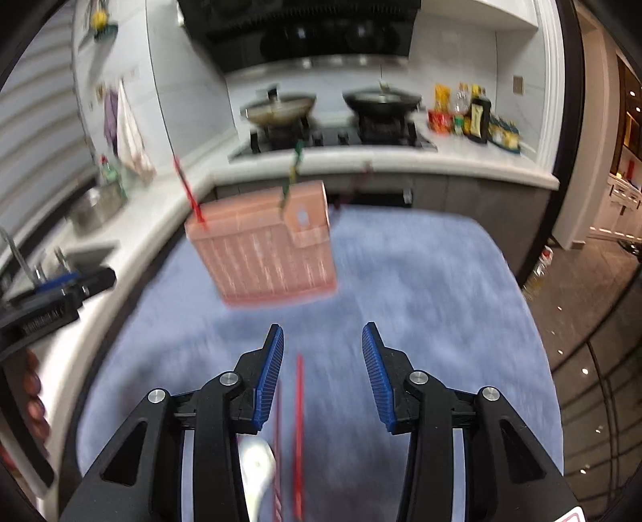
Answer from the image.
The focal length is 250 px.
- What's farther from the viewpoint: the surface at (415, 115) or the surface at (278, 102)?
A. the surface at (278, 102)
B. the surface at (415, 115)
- B.
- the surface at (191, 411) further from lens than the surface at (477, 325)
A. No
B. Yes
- A.
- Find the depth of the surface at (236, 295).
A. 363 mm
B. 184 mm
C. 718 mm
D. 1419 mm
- A.
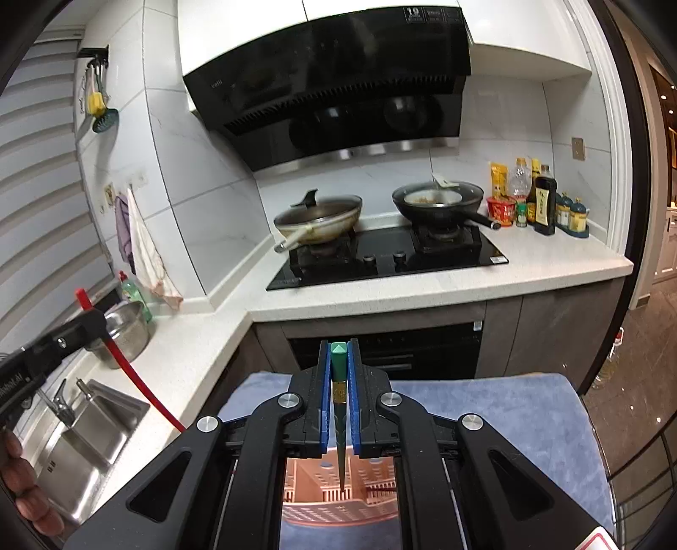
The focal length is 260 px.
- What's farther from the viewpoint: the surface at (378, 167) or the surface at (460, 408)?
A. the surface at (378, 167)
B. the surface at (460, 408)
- A.
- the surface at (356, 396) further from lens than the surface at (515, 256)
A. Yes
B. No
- B.
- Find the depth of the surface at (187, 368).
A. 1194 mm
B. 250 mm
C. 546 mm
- C.
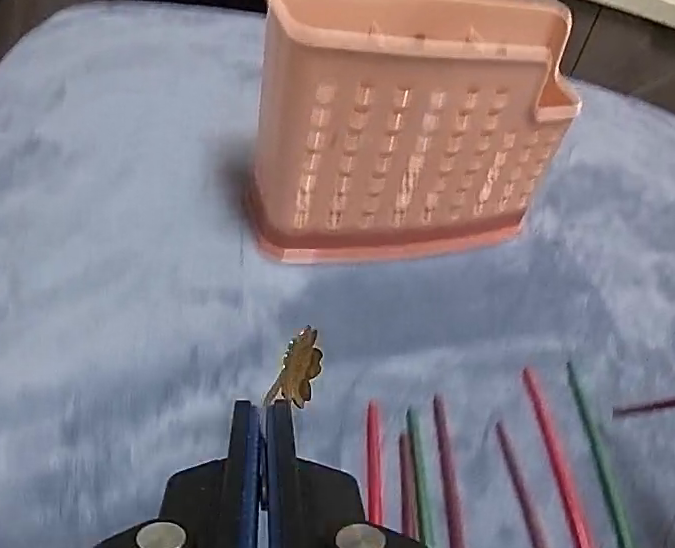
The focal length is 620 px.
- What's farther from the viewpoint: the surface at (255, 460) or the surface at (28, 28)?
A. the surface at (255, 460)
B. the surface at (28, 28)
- B.
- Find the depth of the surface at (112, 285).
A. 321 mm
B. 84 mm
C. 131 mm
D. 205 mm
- A.
